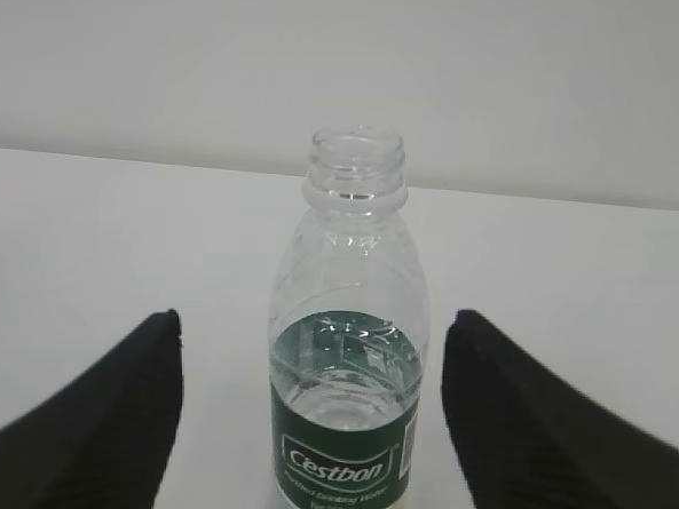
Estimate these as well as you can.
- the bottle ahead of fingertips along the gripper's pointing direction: 53 millimeters
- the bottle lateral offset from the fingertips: right by 14 millimeters
